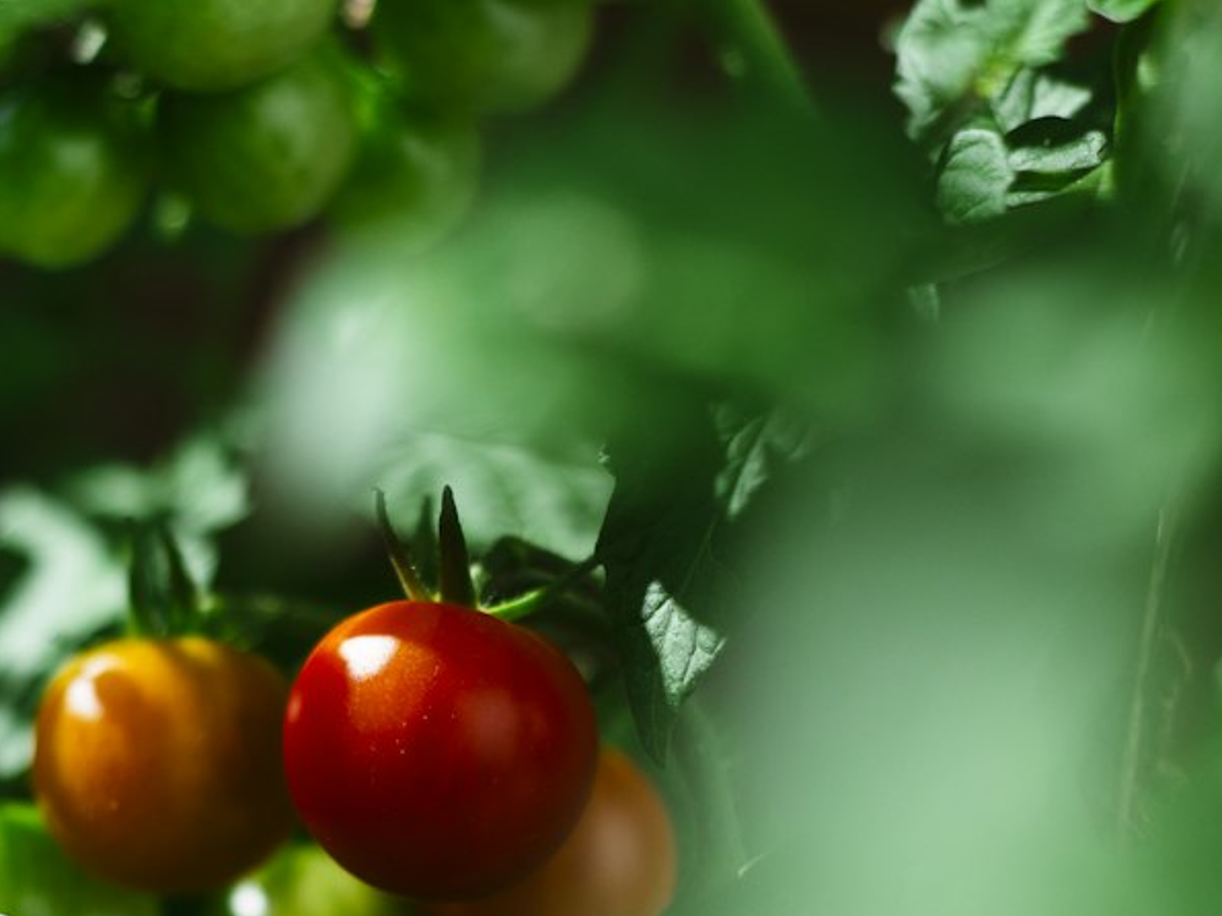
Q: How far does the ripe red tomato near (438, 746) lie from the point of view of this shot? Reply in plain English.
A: Along the camera's viewing axis, the ripe red tomato near (438, 746) is 31.9 cm out.
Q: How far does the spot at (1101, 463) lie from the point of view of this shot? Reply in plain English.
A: Along the camera's viewing axis, the spot at (1101, 463) is 19.6 cm out.
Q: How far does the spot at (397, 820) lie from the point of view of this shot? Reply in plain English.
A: Along the camera's viewing axis, the spot at (397, 820) is 32.3 cm out.
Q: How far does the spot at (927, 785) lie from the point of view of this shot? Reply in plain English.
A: Along the camera's viewing axis, the spot at (927, 785) is 18.6 cm out.
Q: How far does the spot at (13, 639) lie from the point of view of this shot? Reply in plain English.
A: Along the camera's viewing axis, the spot at (13, 639) is 40.5 cm out.
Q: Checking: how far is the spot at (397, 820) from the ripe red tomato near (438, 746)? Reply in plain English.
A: Straight-line distance, the spot at (397, 820) to the ripe red tomato near (438, 746): 0.9 cm.
